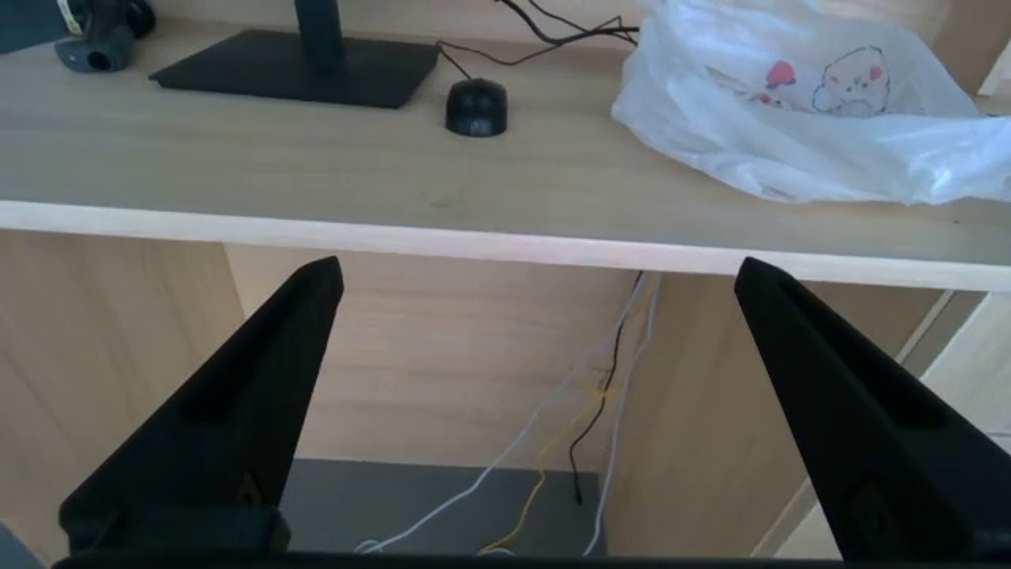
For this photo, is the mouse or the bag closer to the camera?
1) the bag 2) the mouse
1
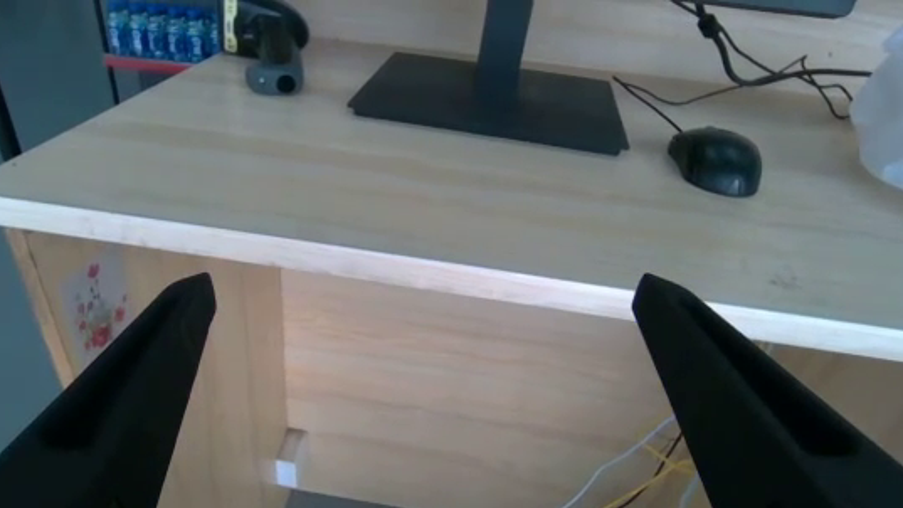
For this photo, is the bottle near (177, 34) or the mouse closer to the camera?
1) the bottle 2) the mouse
2
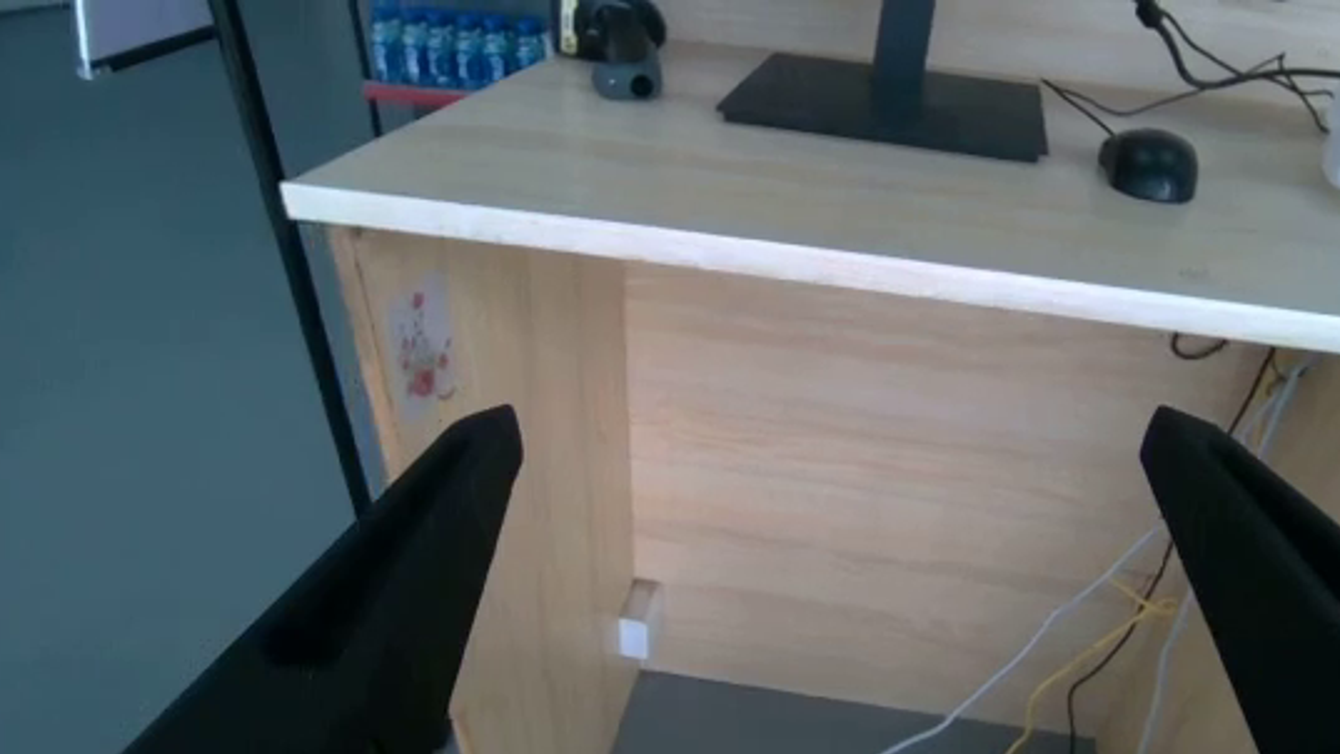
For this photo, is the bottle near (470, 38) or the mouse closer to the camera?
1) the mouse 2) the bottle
1
